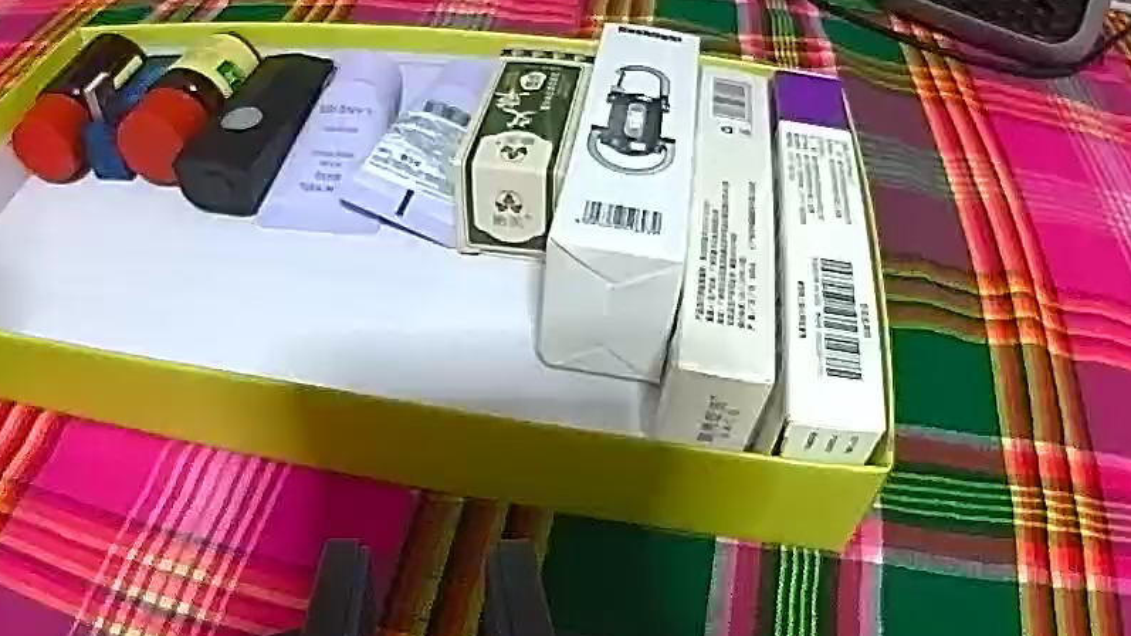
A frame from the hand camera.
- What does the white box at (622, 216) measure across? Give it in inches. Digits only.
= 1.1
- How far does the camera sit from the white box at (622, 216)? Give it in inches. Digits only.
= 7.5
